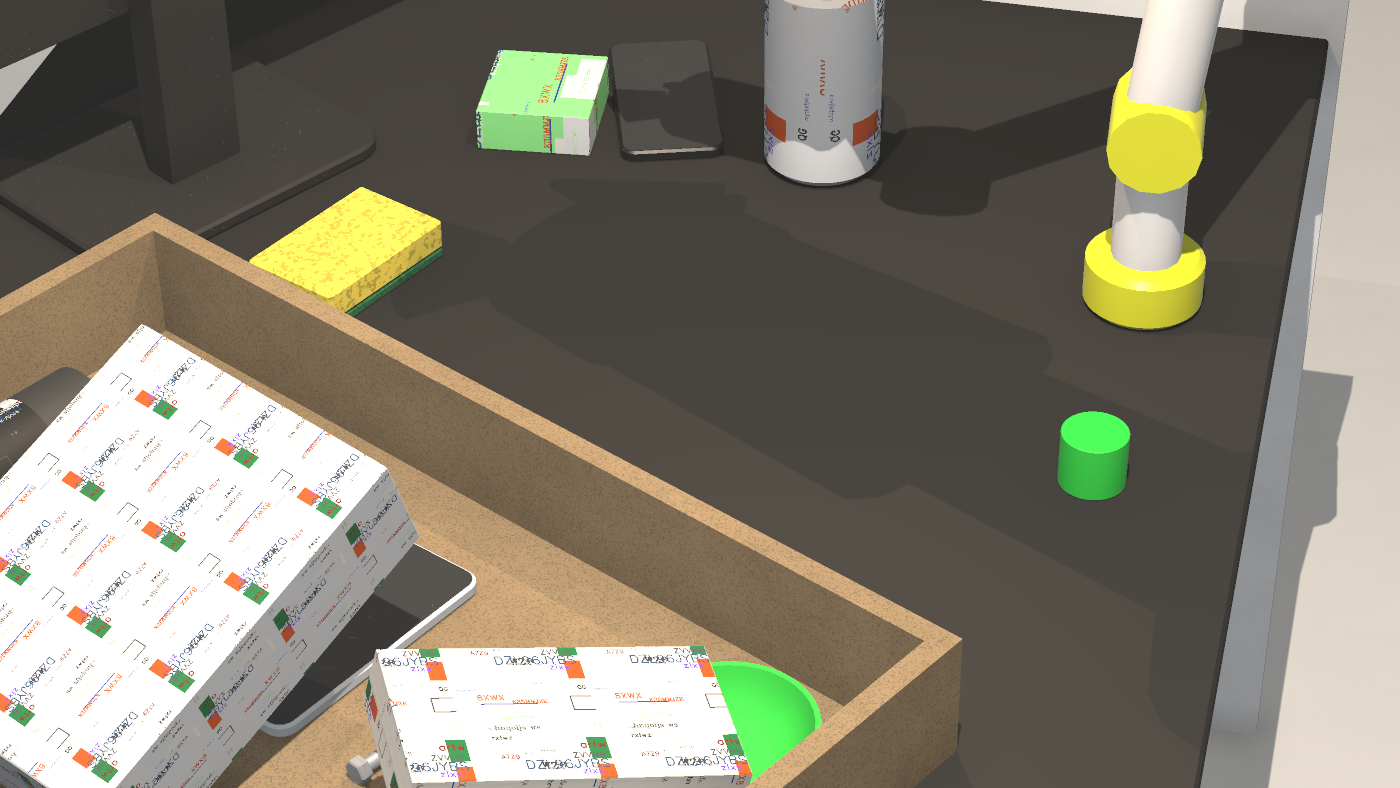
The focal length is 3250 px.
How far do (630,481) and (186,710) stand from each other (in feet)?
0.935

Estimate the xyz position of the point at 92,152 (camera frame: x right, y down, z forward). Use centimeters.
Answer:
(-39.4, -15.7, 210.9)

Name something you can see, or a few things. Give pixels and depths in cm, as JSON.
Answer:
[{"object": "bolt", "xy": [362, 767], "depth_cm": 163.2}, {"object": "cylinder", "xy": [1093, 455], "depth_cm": 180.5}]

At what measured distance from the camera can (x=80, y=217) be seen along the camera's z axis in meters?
2.047

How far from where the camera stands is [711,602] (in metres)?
1.718

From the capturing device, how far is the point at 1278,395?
2416 mm

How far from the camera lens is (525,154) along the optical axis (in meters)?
2.122

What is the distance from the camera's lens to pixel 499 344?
6.399 feet

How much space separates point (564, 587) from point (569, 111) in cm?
45.1

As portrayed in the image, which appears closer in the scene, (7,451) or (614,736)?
(614,736)

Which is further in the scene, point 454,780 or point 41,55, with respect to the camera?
point 41,55

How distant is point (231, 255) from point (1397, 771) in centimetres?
113.8

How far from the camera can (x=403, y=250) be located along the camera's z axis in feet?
6.532

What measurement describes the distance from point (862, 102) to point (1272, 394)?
51.9 cm

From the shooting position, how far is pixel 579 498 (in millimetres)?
1754

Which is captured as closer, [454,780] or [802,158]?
[454,780]

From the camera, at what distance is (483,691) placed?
1.552 m

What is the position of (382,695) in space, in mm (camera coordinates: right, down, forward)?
(-151, 143, 1545)
